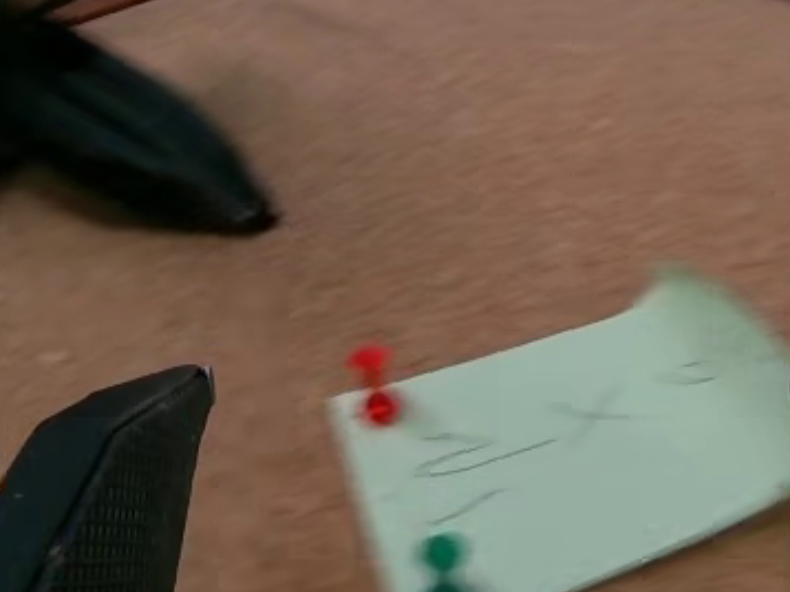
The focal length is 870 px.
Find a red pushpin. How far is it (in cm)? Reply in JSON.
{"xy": [369, 361], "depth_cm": 15.4}
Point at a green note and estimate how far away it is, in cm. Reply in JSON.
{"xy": [585, 453], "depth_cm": 14.7}
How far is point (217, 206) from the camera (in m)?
0.201
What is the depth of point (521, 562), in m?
0.133
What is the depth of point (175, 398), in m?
0.092
